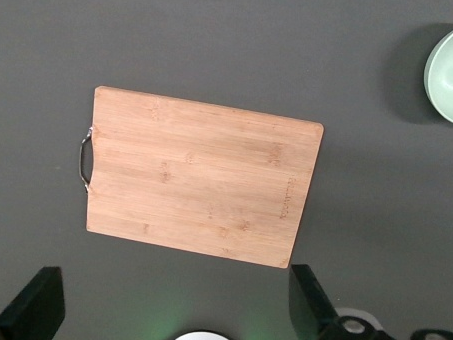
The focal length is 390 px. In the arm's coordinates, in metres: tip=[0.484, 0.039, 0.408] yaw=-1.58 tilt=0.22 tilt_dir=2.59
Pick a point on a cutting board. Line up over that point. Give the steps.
Cutting board: at (201, 189)
Spot straight below the gripper: (226, 111)
Offset right in the picture ≈ -0.038 m
Offset up in the picture ≈ -0.120 m
Picture right, in the arm's axes = (cos(yaw), sin(yaw)) = (cos(-1.58), sin(-1.58)) = (-0.009, -1.000)
Picture up, in the arm's axes = (-sin(yaw), cos(yaw)) = (1.000, -0.009)
Move = offset right * picture right + offset up * picture up = -0.038 * (-0.009, -1.000) + (-0.120) * (1.000, -0.009) = (-0.120, 0.039) m
New position = tip + move = (0.484, 0.039) + (-0.120, 0.039) = (0.364, 0.078) m
Length of the move = sqrt((-0.120)^2 + 0.039^2) = 0.126 m
Already lined up (within 0.02 m)? 0.126 >= 0.02, so no
